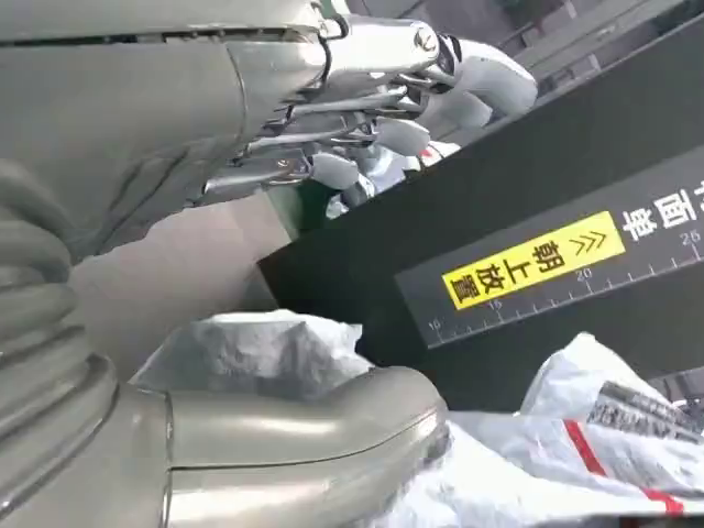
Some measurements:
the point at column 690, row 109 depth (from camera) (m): 0.206
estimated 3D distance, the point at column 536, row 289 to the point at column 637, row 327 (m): 0.056
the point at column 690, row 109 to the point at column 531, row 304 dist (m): 0.124
